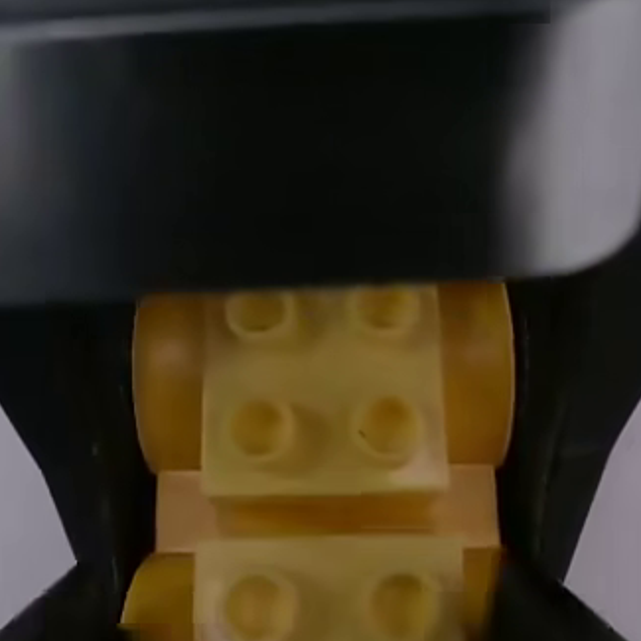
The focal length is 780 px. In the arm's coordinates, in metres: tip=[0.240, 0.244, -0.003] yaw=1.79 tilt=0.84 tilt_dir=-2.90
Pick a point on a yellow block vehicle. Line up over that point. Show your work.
Yellow block vehicle: pixel (326, 513)
Where the gripper would land: (305, 600)
Offset right in the picture ≈ 0.003 m
Offset up in the picture ≈ 0.011 m
Picture right, in the arm's axes = (cos(yaw), sin(yaw)) = (cos(1.79), sin(1.79)) = (-0.217, 0.976)
Picture up, in the arm's axes = (-sin(yaw), cos(yaw)) = (-0.976, -0.217)
Move = offset right × picture right + offset up × picture up = 0.003 × (-0.217, 0.976) + 0.011 × (-0.976, -0.217) = (-0.011, 0.001) m
Target = tip + move = (0.240, 0.244) + (-0.011, 0.001) = (0.229, 0.245) m
Length of the move = √((-0.011)² + 0.001²) = 0.011 m
Lined up before moving (within 0.02 m)? 0.011 < 0.02, so yes
